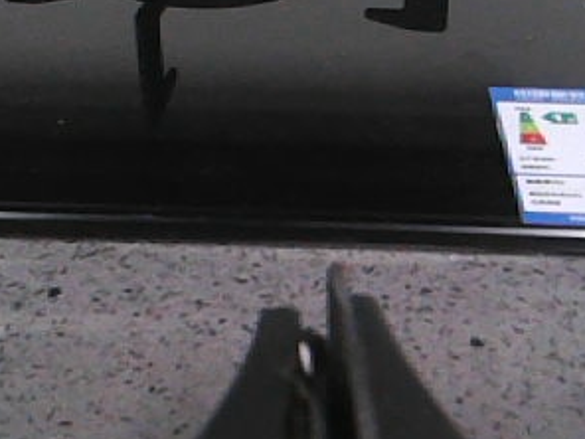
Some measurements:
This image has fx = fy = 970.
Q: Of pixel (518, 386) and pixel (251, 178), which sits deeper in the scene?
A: pixel (251, 178)
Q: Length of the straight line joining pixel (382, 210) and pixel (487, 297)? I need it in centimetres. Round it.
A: 3
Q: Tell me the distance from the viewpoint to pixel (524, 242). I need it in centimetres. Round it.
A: 23
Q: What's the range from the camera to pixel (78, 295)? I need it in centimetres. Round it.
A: 22
